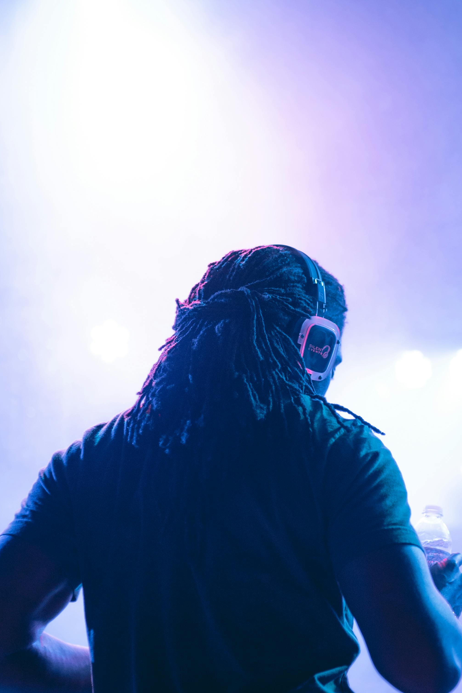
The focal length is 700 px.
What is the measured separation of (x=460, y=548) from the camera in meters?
4.35

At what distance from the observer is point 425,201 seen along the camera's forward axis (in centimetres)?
472

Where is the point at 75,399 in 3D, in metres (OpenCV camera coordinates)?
(-0.81, 0.30, 3.82)

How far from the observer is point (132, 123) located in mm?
4424

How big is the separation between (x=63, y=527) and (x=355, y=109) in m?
3.84

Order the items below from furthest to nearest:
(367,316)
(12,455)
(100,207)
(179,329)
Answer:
1. (367,316)
2. (100,207)
3. (12,455)
4. (179,329)

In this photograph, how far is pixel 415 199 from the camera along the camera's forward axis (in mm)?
4712

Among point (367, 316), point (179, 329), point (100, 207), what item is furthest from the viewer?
point (367, 316)

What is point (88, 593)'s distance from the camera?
1090 millimetres

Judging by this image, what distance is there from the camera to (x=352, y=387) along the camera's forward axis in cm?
647

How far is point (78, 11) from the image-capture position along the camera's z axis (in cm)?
446

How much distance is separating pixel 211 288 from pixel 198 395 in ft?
0.77

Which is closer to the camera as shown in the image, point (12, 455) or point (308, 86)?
point (12, 455)

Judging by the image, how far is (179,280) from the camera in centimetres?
431

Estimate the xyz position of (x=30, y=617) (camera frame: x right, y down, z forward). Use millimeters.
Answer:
(-321, 439, 1121)

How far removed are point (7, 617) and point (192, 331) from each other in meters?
0.56

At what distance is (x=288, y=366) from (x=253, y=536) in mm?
331

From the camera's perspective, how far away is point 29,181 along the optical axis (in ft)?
13.6

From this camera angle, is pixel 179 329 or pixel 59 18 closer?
pixel 179 329

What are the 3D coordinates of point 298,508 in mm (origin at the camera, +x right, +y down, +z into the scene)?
(97, 234, 974)

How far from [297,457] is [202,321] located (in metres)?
0.36

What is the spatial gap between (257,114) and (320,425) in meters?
3.62

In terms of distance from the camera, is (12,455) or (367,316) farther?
(367,316)
